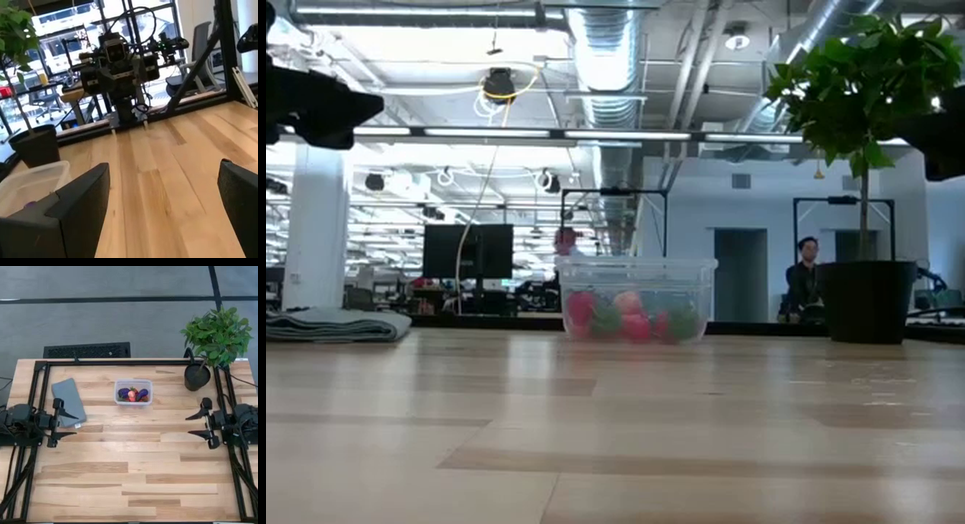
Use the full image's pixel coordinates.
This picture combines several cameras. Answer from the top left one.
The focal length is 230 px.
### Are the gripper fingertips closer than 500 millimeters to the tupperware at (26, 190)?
yes

